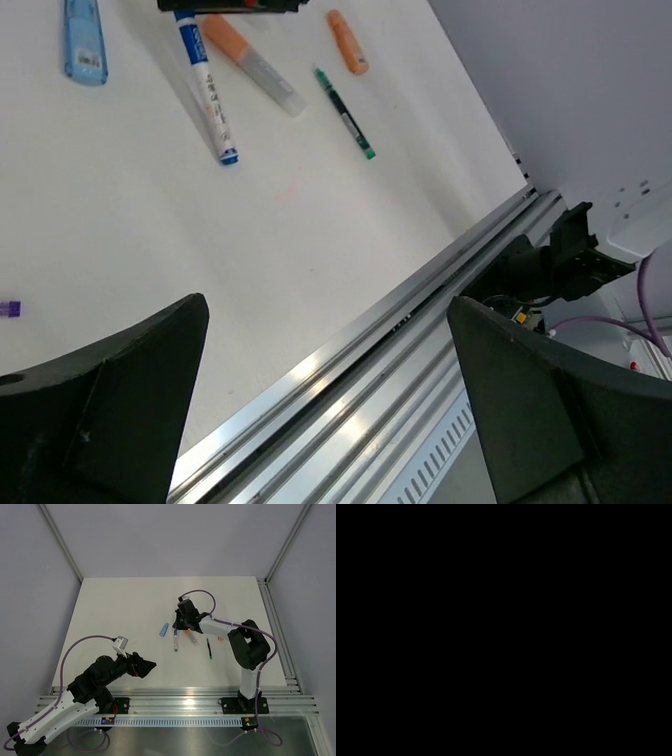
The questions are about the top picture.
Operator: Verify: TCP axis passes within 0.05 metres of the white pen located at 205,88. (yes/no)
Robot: No.
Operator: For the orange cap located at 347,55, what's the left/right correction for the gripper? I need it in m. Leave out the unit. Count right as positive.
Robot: 0.010
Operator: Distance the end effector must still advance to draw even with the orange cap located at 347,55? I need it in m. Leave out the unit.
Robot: 0.418
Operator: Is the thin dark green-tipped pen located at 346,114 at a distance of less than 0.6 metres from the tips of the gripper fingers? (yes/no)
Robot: Yes.
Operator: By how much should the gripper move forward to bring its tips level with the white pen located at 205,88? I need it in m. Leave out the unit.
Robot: 0.236
